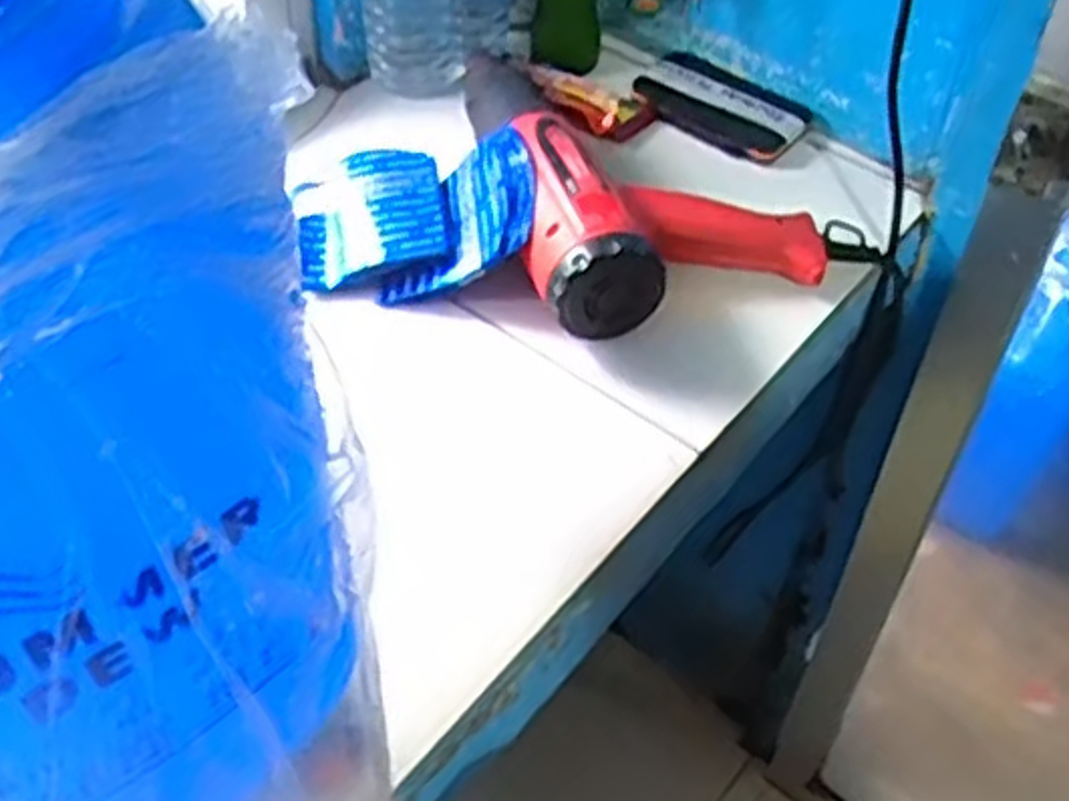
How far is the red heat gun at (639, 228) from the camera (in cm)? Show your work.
Endpoints: (466, 92), (826, 272)
Actual size ≈ 26.7 cm
Apparent size = √((826 - 466)² + (272 - 92)²) = 402 px
Focal length ≈ 1160 px
Depth = focal length · actual size / apparent size = 1160 · 26.7 / 402 = 77.0 cm
